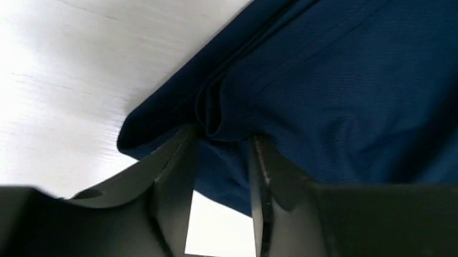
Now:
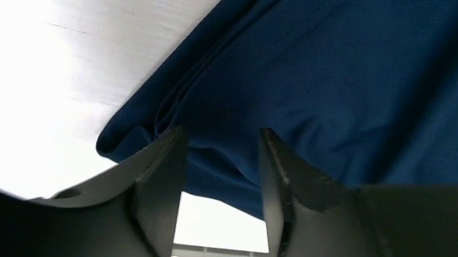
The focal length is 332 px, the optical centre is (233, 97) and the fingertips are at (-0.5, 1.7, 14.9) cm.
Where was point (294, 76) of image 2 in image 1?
[331, 72]
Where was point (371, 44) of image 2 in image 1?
[417, 40]
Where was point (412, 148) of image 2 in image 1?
[442, 151]
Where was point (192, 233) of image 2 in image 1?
[196, 241]
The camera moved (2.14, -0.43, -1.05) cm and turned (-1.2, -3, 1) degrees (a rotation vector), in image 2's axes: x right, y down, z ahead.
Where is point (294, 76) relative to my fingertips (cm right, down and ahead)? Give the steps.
Match in image 1: (331, 72)
Lens distortion: small
Corrected for the turn = (331, 72) rotated by (1.2, 3, -1) degrees = (350, 63)
Disparity in x = 350 - 294 = 56 px
Pixels from centre = 350 - 233 = 117 px
Depth = (focal length * move right - pixels from centre * move ahead) / disparity = (332 * 2.14 - 117 * (-1.05)) / 56 = (710.48 - (-122.85)) / 56 = 833.33 / 56 = 14.9 cm
Right of the camera = (x - centre x) * depth / focal length = (294 - 233) * 14.9 / 332 = 2.7 cm
Down from the camera = (y - centre y) * depth / focal length = (76 - 97) * 14.9 / 332 = -0.9 cm
Offset = (right, down, depth) - fingertips = (2.7, -0.9, 14.9) - (-0.5, 1.7, 14.9) = (3.2, -2.6, 0.0) cm
Between the fingers? no
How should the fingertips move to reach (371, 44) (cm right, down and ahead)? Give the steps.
Match in image 1: (417, 40)
Lens distortion: small
Corrected for the turn = (417, 40) rotated by (1.2, 3, -1) degrees = (440, 27)
Disparity in x = 440 - 371 = 69 px
Pixels from centre = 440 - 233 = 207 px
Depth = (focal length * move right - pixels from centre * move ahead) / disparity = (332 * 2.14 - 207 * (-1.05)) / 69 = (710.48 - (-217.35)) / 69 = 927.83 / 69 = 13.4 cm
Right of the camera = (x - centre x) * depth / focal length = (371 - 233) * 13.4 / 332 = 5.6 cm
Down from the camera = (y - centre y) * depth / focal length = (44 - 97) * 13.4 / 332 = -2.1 cm
Offset = (right, down, depth) - fingertips = (5.6, -2.1, 13.4) - (-0.5, 1.7, 14.9) = (6.1, -3.8, -1.5) cm
Between the fingers? no
